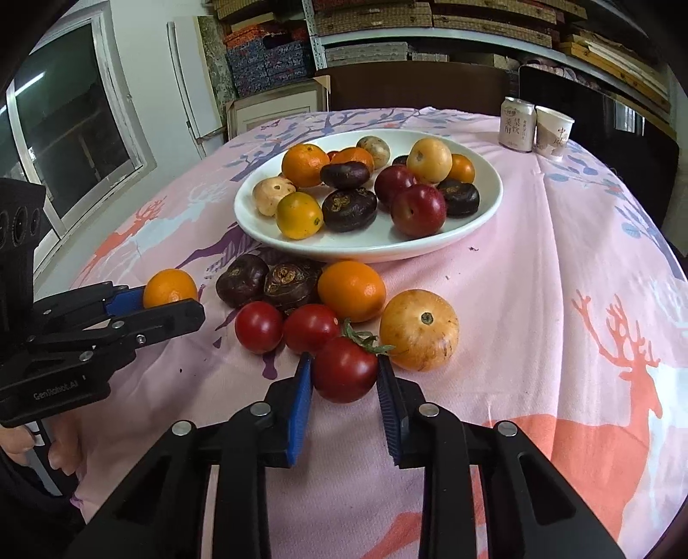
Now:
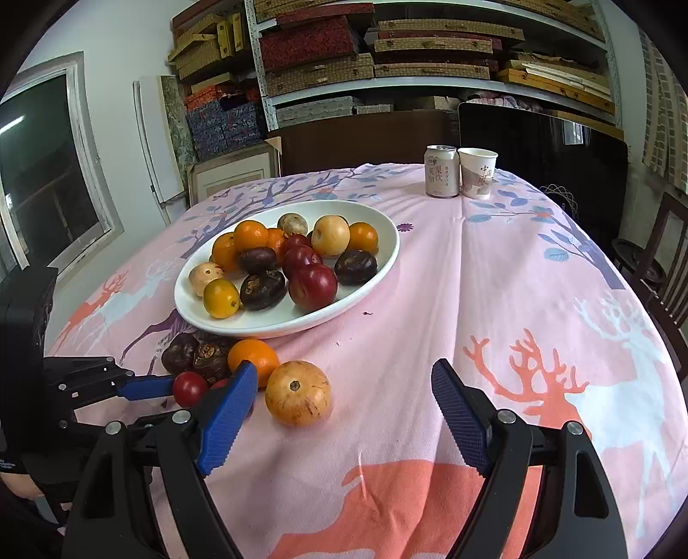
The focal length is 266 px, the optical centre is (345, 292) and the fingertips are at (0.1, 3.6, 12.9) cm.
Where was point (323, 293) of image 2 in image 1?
[435, 217]
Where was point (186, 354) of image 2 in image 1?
[253, 279]
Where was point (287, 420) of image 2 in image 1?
[412, 362]
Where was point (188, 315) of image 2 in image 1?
[257, 232]
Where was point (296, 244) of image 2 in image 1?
[388, 166]
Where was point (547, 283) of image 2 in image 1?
[628, 255]
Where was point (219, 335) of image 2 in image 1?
[299, 256]
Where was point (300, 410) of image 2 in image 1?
[435, 349]
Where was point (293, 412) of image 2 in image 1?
[427, 351]
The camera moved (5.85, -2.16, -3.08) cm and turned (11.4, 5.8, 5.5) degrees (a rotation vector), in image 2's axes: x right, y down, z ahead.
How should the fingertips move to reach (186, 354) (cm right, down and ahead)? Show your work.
In image 1: (253, 279)
Lens distortion: too large to triangulate
Estimated depth ≈ 19.5 cm
Right of the camera ≈ -13.7 cm
Down from the camera ≈ 5.3 cm
Offset = (right, down, depth) − fingertips = (-13.7, 5.3, 19.5) − (0.1, 3.6, 12.9) = (-13.8, 1.7, 6.6) cm
Between the fingers? no
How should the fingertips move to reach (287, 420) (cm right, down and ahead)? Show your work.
In image 1: (412, 362)
Lens distortion: too large to triangulate
Estimated depth ≈ 14.4 cm
Right of the camera ≈ -3.6 cm
Down from the camera ≈ 7.7 cm
Offset = (right, down, depth) − fingertips = (-3.6, 7.7, 14.4) − (0.1, 3.6, 12.9) = (-3.7, 4.1, 1.5) cm
Between the fingers? no
